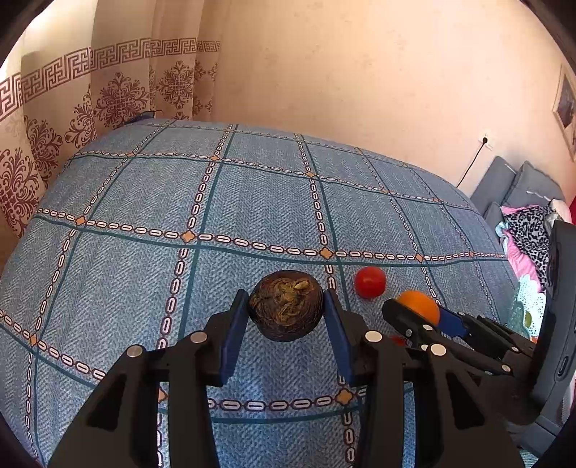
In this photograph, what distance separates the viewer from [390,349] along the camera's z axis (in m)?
0.067

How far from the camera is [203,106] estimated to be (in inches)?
31.65

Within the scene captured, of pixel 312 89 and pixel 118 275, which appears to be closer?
pixel 118 275

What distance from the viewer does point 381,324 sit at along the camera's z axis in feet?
0.557

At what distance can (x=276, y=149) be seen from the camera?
0.327 meters

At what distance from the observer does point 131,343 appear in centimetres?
10.9

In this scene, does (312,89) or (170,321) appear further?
(312,89)

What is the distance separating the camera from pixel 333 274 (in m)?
0.194

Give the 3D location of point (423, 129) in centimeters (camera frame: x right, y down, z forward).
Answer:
(70.3, -54.8, 90.7)

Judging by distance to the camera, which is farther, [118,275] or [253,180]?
[253,180]

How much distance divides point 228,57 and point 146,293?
98.2 cm

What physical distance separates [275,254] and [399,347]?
137 mm

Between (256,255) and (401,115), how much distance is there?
3.542ft

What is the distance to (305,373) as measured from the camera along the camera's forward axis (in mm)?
131

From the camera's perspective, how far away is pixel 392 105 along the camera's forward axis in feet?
2.768

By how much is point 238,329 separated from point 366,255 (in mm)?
165

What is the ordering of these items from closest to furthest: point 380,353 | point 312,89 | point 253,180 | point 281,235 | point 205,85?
point 380,353 → point 281,235 → point 253,180 → point 205,85 → point 312,89

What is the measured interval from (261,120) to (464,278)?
3.210ft

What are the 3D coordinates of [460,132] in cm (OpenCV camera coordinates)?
(97.7, -58.1, 87.4)

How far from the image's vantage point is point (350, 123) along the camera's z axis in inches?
36.66

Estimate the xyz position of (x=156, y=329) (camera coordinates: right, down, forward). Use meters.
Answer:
(-0.089, 0.064, 0.121)

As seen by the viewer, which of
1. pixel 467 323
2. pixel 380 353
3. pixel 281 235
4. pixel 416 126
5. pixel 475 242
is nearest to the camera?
pixel 380 353

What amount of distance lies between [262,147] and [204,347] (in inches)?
11.89
